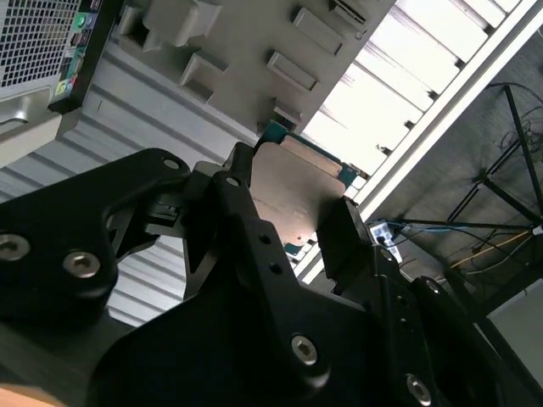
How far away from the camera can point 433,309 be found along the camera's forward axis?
0.103 meters

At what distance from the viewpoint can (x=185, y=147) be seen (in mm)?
408

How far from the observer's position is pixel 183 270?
1.633ft

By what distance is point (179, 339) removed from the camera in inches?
2.41

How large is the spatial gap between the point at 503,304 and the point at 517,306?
0.043 metres

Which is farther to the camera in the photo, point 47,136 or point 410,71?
point 410,71

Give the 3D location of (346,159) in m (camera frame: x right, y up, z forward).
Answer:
(0.094, 0.052, 0.414)

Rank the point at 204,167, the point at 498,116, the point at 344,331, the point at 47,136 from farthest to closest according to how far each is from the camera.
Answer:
1. the point at 498,116
2. the point at 47,136
3. the point at 204,167
4. the point at 344,331

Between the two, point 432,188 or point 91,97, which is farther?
point 432,188

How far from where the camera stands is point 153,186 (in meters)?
0.092

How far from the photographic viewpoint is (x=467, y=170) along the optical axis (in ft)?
4.270

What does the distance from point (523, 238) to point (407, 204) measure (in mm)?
567

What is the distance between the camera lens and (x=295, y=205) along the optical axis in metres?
0.147

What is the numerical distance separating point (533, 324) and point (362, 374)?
4.893ft

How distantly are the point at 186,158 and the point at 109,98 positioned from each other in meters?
0.108

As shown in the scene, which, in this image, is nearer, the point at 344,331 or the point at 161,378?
the point at 161,378

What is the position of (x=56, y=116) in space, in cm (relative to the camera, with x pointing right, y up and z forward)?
(-21.1, 8.4, 32.7)

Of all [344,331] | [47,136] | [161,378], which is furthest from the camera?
[47,136]

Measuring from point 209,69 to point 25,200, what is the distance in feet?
1.061

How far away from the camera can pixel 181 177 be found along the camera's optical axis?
0.101m

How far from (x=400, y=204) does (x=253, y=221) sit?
4.557ft

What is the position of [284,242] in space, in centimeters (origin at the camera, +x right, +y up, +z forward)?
(0.7, -1.9, 15.5)

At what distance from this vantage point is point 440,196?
1.355m
